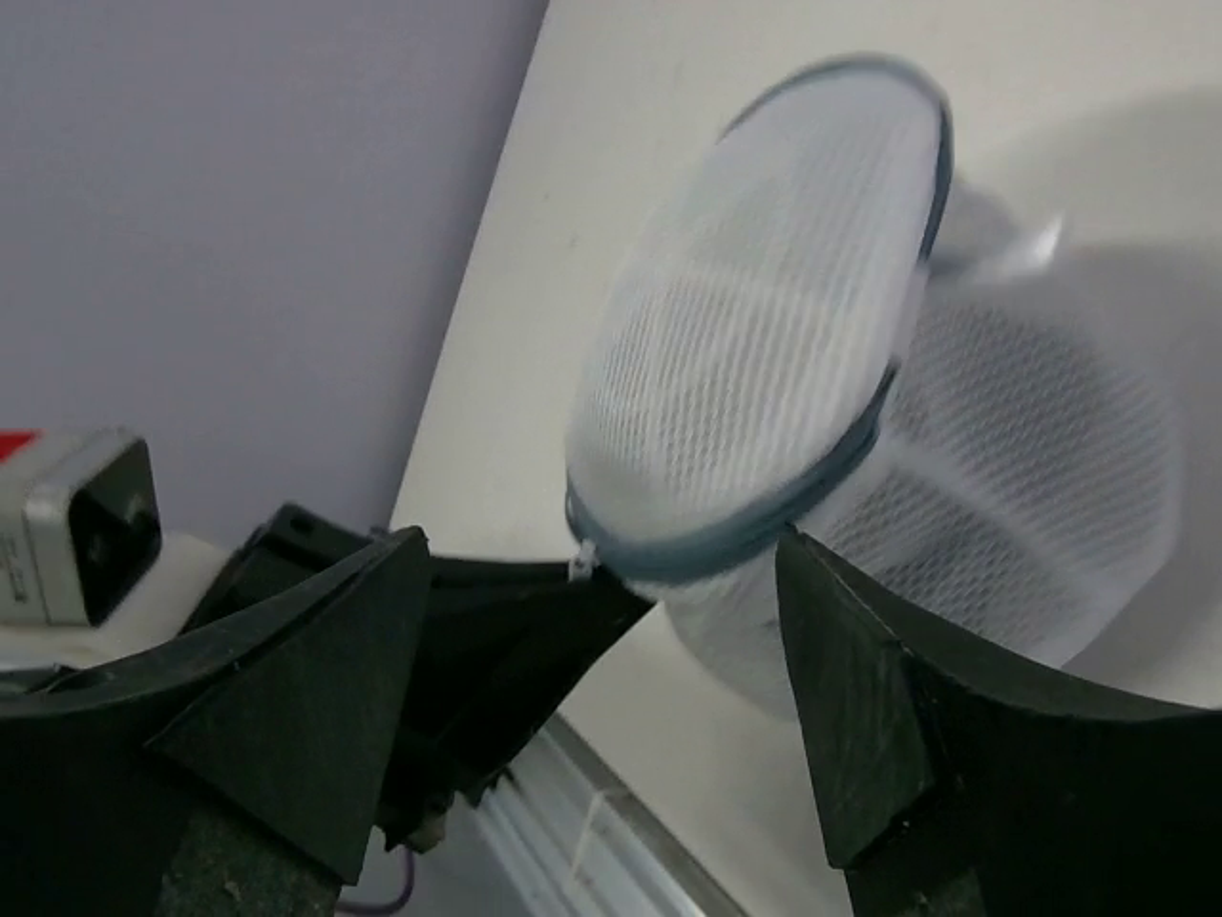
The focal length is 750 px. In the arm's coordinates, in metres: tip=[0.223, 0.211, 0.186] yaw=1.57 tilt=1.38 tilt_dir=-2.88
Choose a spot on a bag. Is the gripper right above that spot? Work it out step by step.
Bag: at (764, 363)
Where the gripper would land: (1048, 628)
Gap right in the picture ≈ 0.021 m, ignoring height (the point only appears left of the landing spot because of the viewpoint)
Gap up in the picture ≈ 0.041 m
Picture right, in the arm's axes = (cos(yaw), sin(yaw)) = (cos(1.57), sin(1.57)) = (0.001, 1.000)
Picture up, in the arm's axes = (-sin(yaw), cos(yaw)) = (-1.000, 0.001)
Move = gap right × picture right + gap up × picture up = 0.021 × (0.001, 1.000) + 0.041 × (-1.000, 0.001) = (-0.041, 0.021) m
Goal = tip + move = (0.223, 0.211) + (-0.041, 0.021) = (0.182, 0.232) m
Distance to move = √((-0.041)² + 0.021²) = 0.046 m
Lined up (within 0.02 m)? 0.046 ≥ 0.02, so no
